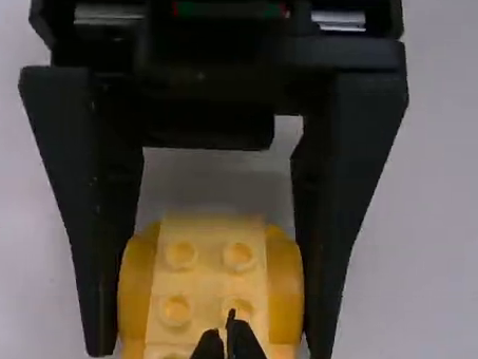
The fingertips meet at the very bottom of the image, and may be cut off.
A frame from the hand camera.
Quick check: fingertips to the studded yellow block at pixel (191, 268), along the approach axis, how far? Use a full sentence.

The remaining forward travel before the fingers are even with the studded yellow block at pixel (191, 268) is 0.022 metres.

